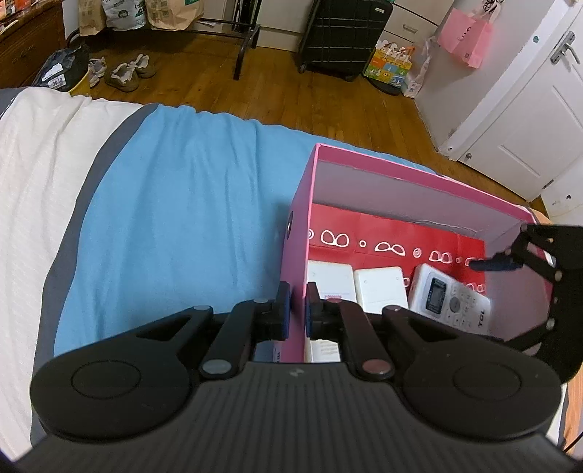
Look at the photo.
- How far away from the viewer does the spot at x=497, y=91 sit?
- 33.3 in
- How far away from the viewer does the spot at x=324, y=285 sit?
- 8.1 in
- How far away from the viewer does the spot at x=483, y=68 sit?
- 34.6 in
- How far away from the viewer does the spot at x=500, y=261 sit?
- 8.1 in
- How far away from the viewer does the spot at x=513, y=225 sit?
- 9.5 in
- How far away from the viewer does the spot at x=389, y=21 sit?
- 45.1 in
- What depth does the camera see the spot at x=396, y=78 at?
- 54.6 in
